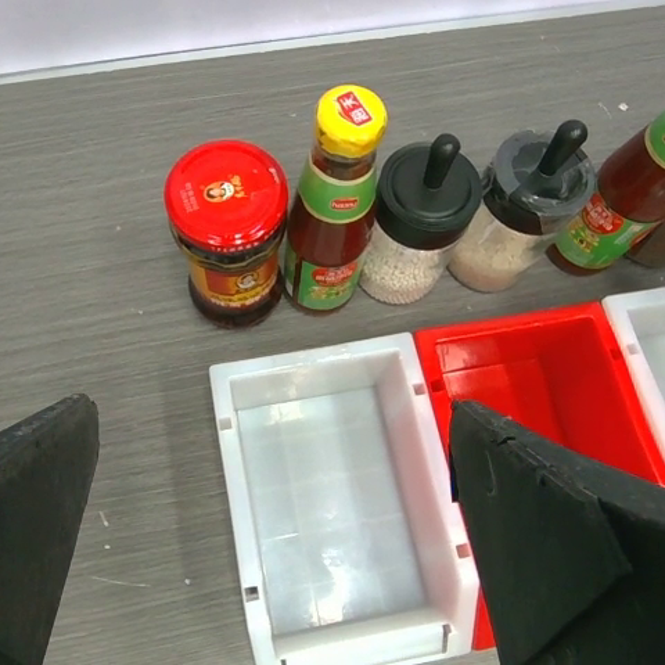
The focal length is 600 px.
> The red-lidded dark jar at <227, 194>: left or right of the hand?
left
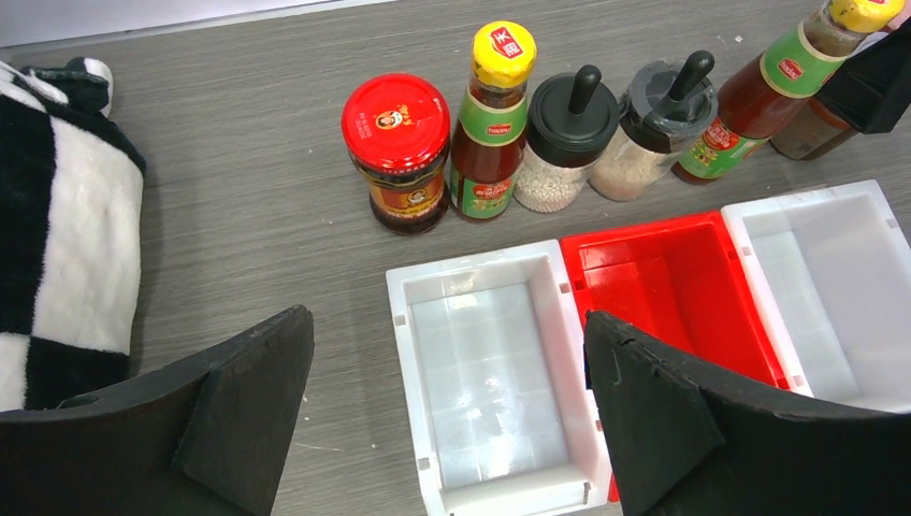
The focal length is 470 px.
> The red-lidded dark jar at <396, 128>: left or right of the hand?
left
